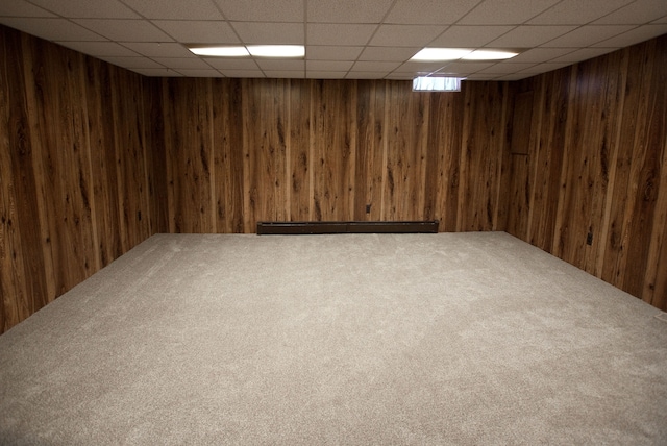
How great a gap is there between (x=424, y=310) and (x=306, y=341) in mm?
1094

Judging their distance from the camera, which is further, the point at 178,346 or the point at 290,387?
the point at 178,346

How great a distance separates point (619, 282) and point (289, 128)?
14.3ft

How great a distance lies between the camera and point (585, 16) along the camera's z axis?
108 inches

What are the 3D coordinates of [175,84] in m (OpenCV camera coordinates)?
(-2.20, -1.92, 5.55)

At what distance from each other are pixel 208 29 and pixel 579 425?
3541 millimetres

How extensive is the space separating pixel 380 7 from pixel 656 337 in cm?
305

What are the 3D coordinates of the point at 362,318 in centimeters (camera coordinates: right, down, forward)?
(23, 76, 319)

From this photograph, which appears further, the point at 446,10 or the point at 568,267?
the point at 568,267

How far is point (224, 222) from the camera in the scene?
592cm

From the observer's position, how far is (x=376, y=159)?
5.94 metres

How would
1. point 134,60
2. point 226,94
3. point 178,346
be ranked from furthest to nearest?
point 226,94 > point 134,60 > point 178,346

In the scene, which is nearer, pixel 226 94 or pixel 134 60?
pixel 134 60

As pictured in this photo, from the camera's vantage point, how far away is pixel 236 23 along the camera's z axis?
2.96m

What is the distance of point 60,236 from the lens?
3.63m

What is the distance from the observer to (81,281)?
3.93m

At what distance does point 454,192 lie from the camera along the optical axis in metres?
6.11

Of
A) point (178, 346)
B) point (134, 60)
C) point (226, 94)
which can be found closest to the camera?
point (178, 346)

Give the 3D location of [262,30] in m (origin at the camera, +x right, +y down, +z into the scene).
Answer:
(-0.56, -1.52, 3.15)

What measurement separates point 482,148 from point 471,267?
2.33 m

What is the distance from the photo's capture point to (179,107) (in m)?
5.59

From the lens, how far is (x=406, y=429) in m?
1.98

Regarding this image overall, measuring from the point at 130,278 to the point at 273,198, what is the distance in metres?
2.40
